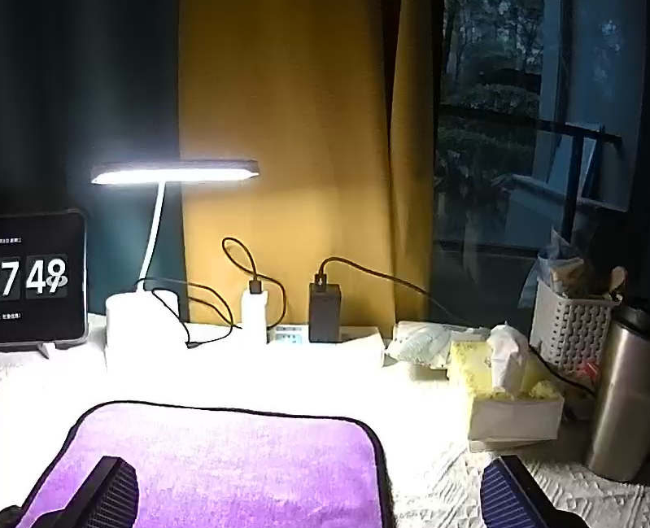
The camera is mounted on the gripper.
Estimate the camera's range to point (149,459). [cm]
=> Close to 41.2 cm.
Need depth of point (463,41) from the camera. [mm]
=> 2202 mm or so.
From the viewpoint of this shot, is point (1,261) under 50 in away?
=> yes
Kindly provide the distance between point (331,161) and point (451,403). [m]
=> 0.314 m
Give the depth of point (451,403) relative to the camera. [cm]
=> Somewhere near 54.5 cm.
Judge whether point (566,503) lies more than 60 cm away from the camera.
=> no
